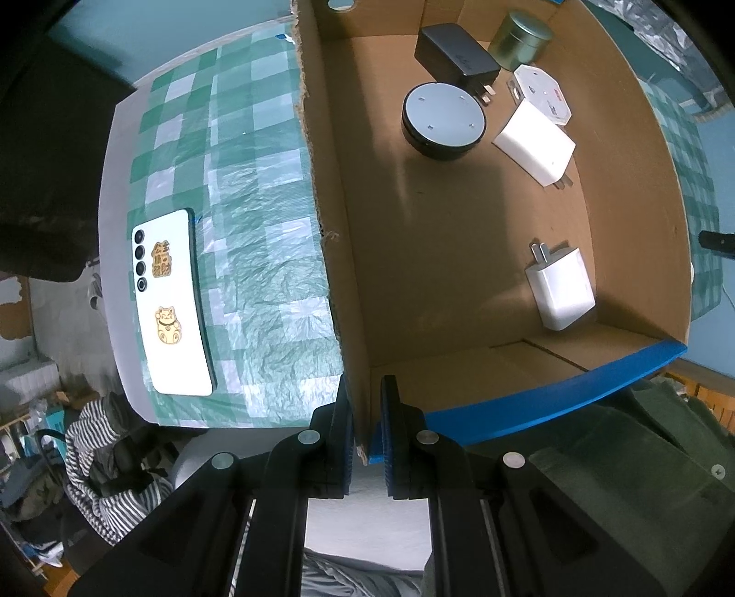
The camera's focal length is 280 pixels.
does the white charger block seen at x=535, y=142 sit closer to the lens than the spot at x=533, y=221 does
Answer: yes
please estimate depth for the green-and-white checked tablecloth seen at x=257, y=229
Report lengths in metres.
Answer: approx. 0.195 metres
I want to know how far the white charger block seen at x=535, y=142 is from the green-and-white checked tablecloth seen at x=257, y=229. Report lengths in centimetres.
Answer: approx. 22.0 centimetres
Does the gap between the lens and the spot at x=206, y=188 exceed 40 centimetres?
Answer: no
